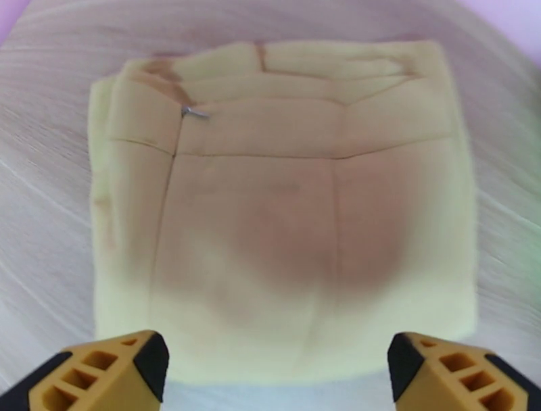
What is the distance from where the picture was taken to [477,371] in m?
0.05

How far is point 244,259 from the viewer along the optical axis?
0.16m

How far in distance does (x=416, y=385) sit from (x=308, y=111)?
160 mm

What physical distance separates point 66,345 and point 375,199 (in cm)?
26.7

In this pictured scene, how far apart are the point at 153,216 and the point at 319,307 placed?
0.11m

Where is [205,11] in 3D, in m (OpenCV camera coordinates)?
(-0.055, -0.158, 0.176)

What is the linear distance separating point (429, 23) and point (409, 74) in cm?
7.4

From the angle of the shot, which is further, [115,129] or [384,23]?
[384,23]

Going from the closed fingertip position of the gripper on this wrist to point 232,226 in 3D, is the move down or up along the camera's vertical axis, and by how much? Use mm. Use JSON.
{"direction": "up", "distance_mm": 39}

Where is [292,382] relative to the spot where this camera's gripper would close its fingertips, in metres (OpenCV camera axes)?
(0.009, 0.066, 0.073)

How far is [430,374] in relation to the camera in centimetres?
6.1

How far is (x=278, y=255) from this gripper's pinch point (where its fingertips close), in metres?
0.08

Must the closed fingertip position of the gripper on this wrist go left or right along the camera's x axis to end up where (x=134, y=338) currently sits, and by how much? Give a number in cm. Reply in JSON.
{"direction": "left", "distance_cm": 4.9}

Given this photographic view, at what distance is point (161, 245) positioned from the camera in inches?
6.33

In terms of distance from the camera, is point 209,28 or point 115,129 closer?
point 115,129

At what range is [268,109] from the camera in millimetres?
172

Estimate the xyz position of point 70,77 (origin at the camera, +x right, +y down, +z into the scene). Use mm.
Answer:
(-180, -117, 174)

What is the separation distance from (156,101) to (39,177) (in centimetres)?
12.9

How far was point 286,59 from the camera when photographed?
0.571 ft

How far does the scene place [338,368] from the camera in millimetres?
157

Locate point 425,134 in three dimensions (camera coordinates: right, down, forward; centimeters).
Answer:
(10.5, -5.3, 17.2)

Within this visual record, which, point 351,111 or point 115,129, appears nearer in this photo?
point 115,129

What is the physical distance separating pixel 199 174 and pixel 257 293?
79 mm

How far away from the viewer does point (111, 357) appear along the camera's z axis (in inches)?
2.67

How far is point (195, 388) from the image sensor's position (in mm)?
164
